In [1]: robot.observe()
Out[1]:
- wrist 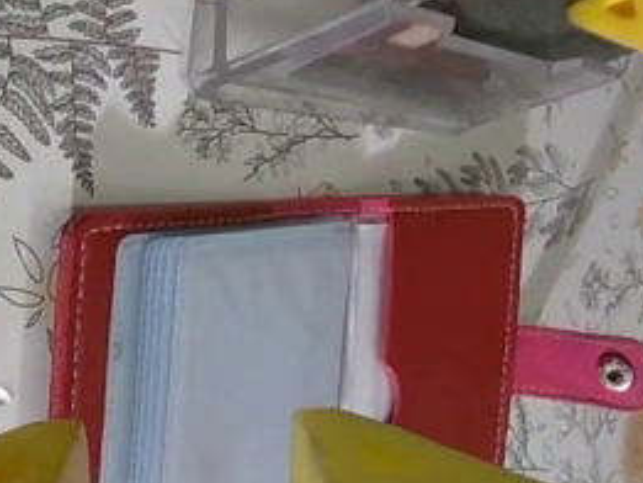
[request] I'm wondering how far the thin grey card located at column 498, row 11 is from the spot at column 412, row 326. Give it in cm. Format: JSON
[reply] {"value_cm": 9.8}
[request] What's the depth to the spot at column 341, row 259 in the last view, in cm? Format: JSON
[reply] {"value_cm": 22.3}
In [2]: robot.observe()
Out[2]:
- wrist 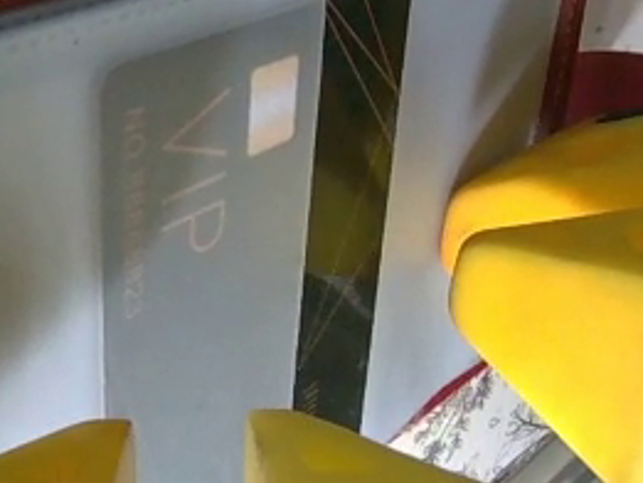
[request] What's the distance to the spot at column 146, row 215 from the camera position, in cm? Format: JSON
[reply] {"value_cm": 10.4}
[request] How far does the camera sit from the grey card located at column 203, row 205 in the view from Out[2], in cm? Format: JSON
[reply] {"value_cm": 11.2}
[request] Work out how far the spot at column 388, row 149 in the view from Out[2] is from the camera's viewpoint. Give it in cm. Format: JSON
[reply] {"value_cm": 14.4}
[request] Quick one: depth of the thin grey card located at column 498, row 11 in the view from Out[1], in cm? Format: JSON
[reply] {"value_cm": 18.6}
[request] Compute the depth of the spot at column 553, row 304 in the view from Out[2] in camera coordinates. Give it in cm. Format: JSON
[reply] {"value_cm": 14.0}
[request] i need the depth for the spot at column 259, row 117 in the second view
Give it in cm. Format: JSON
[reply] {"value_cm": 11.4}
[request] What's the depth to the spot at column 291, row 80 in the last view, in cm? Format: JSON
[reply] {"value_cm": 11.7}
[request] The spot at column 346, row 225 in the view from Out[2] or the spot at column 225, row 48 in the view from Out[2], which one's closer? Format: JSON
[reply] {"value": "spot at column 225, row 48 in the view from Out[2]"}
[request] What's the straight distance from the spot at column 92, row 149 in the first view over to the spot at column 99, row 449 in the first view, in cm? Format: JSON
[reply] {"value_cm": 5.6}
